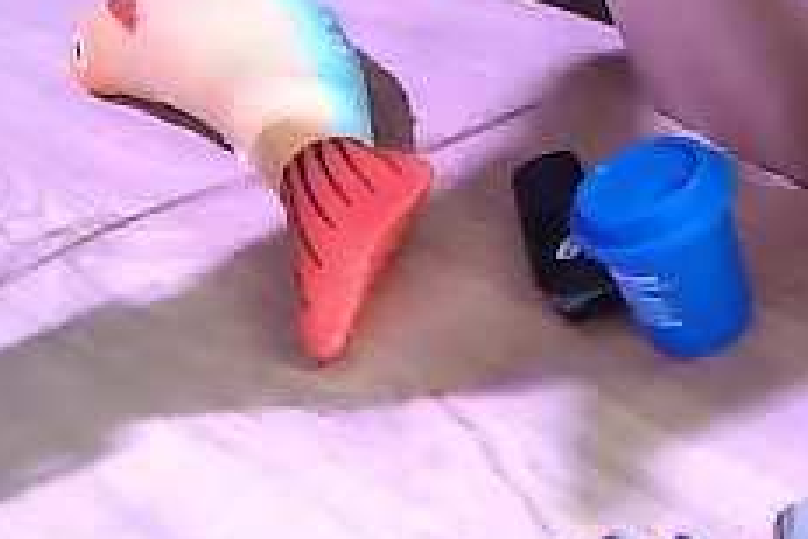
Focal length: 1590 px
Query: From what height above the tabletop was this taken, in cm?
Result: The camera is at 23.2 centimetres.
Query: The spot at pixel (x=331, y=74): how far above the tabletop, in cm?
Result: Its height is 3.3 centimetres.
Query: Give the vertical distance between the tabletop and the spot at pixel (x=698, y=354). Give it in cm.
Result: Its height is 0.0 centimetres.
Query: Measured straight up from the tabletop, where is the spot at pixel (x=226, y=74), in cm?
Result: Its height is 3.6 centimetres.
